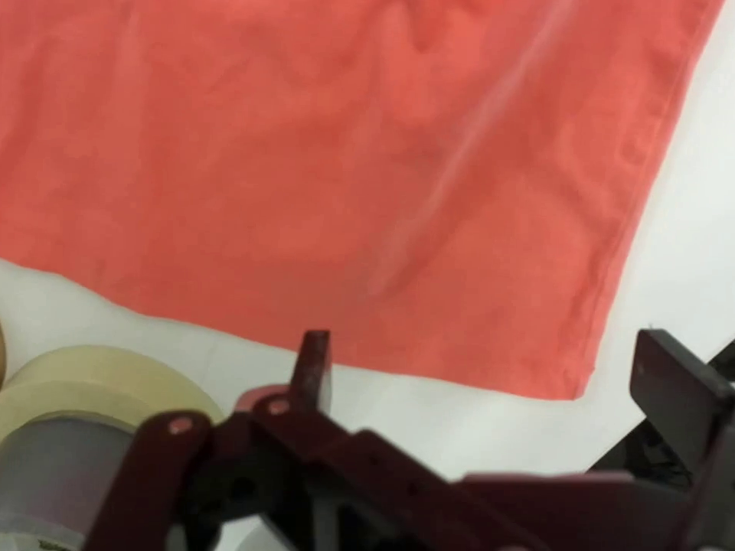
Question: How far is the spot at pixel (343, 297) away from the sweatshirt located at (476, 306)? In mm, please. Answer in JSON.
Answer: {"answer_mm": 56}

Question: Measure the spot at pixel (238, 249) to the spot at pixel (274, 86), straight line. In mm, please. Answer in JSON.
Answer: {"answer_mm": 66}

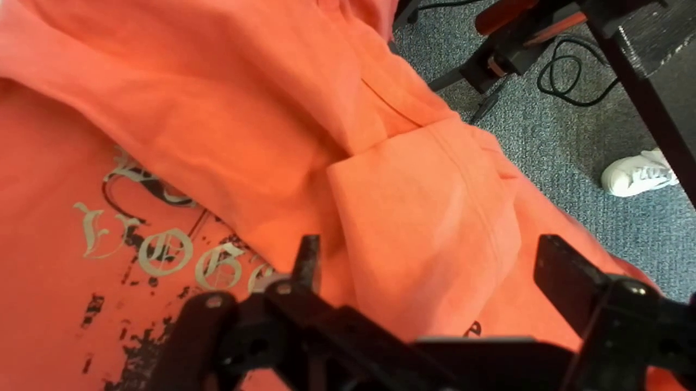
Question: How far is the spot at pixel (434, 320) away from the carpet located at (560, 146)? In mm, please. Answer in JSON.
Answer: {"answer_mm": 1094}

Question: Measure the spot at pixel (599, 65) to the spot at pixel (133, 116), straight line. In mm, please. Answer in JSON.
Answer: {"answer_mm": 1302}

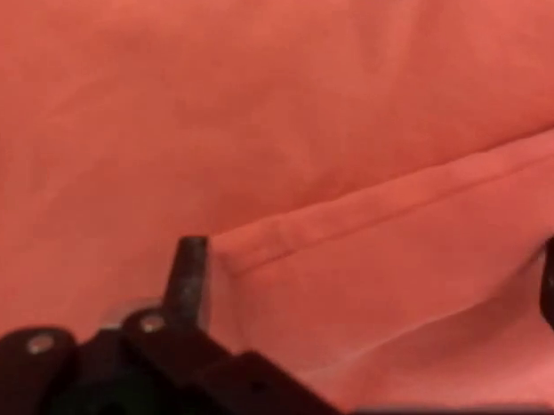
Question: How far is the spot at pixel (415, 153) away from the sweatshirt located at (123, 112)? In mm, please. Answer in JSON.
Answer: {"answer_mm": 74}

Question: Measure the spot at pixel (0, 213) to the spot at pixel (44, 117), straight line. In mm, please. Answer in JSON.
Answer: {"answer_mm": 30}

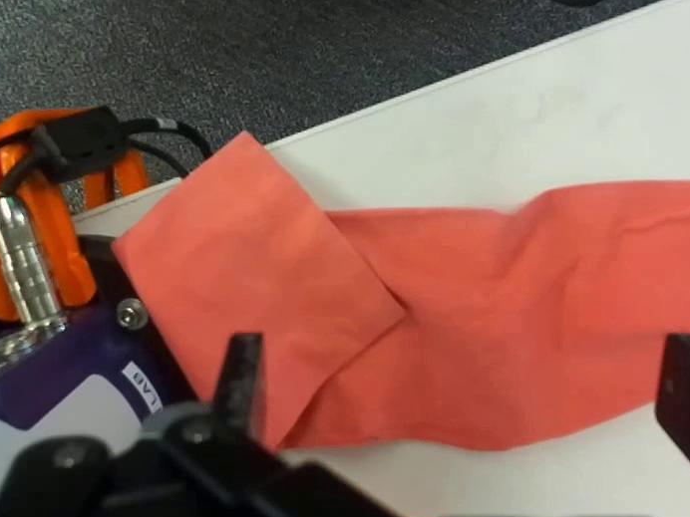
Question: How far is the spot at pixel (337, 341) away from the coral-red sweatshirt located at (514, 321)? In mm, please. Answer in JSON.
Answer: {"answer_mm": 75}

Question: Measure the spot at pixel (647, 204) to the spot at pixel (373, 298), straight line. In mm, please. Answer in JSON.
Answer: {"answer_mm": 119}

